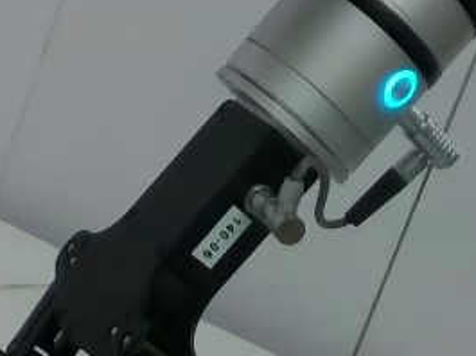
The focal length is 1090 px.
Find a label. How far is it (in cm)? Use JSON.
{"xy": [232, 225], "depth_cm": 42.8}
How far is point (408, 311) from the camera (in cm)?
87.4
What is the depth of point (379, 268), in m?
0.884
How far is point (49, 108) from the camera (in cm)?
100.6
